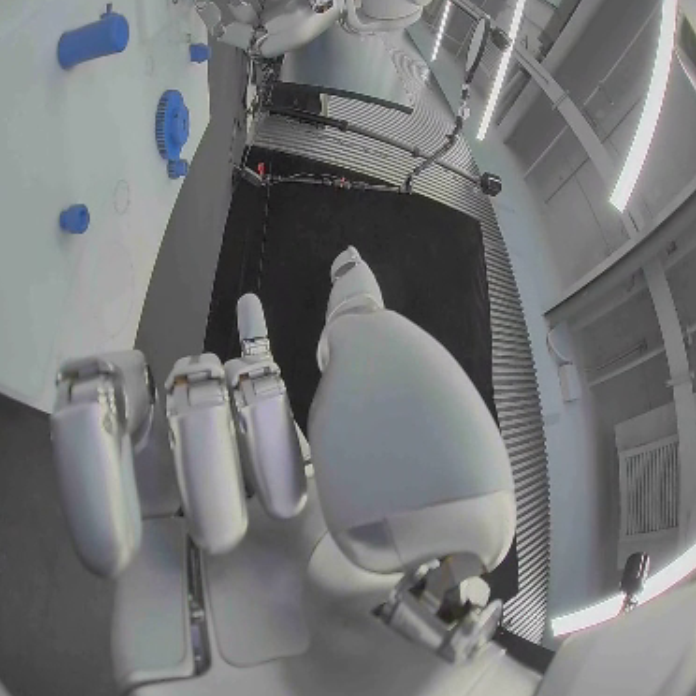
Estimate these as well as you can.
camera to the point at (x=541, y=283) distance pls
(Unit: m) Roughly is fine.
roughly 1.94 m

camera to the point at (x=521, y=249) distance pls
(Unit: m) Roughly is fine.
roughly 1.93 m

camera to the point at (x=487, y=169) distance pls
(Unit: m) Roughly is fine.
roughly 2.04 m

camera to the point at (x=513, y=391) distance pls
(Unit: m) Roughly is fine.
roughly 1.60 m

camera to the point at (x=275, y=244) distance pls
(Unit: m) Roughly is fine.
roughly 0.97 m

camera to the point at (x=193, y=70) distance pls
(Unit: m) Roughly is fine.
roughly 0.20 m

